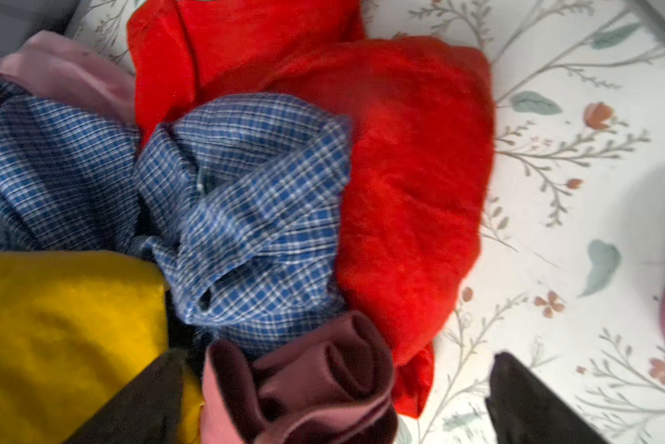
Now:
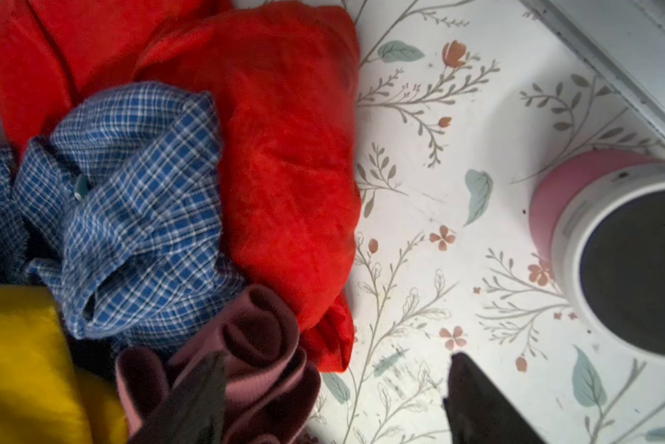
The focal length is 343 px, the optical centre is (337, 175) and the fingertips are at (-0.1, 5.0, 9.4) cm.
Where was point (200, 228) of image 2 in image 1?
[319, 245]
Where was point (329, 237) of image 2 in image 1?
[442, 281]
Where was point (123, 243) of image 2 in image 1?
[247, 243]
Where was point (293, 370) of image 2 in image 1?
[380, 407]
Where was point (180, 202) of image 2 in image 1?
[306, 216]
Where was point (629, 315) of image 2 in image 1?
out of view
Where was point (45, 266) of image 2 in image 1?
[161, 245]
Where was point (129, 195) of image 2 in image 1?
[258, 199]
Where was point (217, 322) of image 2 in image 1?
[313, 338]
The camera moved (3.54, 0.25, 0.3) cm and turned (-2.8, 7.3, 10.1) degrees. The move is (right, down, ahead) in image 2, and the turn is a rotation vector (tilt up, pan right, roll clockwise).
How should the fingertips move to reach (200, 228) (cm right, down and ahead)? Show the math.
Same point in image 1: (319, 245)
Lens distortion: small
Corrected for the turn = (319, 245) rotated by (2.8, -7.3, -10.1) degrees = (286, 234)
Shift in x = 286 - 200 = 86 px
Pixels from centre = 286 - 337 = -51 px
Depth = (focal length * move right - pixels from centre * move ahead) / shift = (343 * 3.54 - (-51) * 0.3) / 86 = (1214.22 - (-15.3)) / 86 = 1229.52 / 86 = 14.3 cm
Right of the camera = (x - centre x) * depth / focal length = (200 - 337) * 14.3 / 343 = -5.7 cm
Down from the camera = (y - centre y) * depth / focal length = (228 - 175) * 14.3 / 343 = 2.2 cm
Offset = (right, down, depth) - fingertips = (-5.7, 2.2, 14.3) - (-0.1, 5.0, 9.4) = (-5.6, -2.8, 4.9) cm
Between the fingers? no
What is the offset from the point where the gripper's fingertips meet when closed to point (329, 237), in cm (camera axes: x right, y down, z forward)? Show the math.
Same point in image 1: (442, 281)
Lens distortion: small
Corrected for the turn = (442, 281) rotated by (2.8, -7.3, -10.1) degrees = (410, 245)
Shift in x = 410 - 329 = 81 px
Pixels from centre = 410 - 337 = 73 px
Depth = (focal length * move right - pixels from centre * move ahead) / shift = (343 * 3.54 - 73 * 0.3) / 81 = (1214.22 - 21.9) / 81 = 1192.32 / 81 = 14.7 cm
Right of the camera: about -0.3 cm
Down from the camera: about 2.5 cm
Offset = (right, down, depth) - fingertips = (-0.3, 2.5, 14.7) - (-0.1, 5.0, 9.4) = (-0.2, -2.5, 5.3) cm
Between the fingers? no
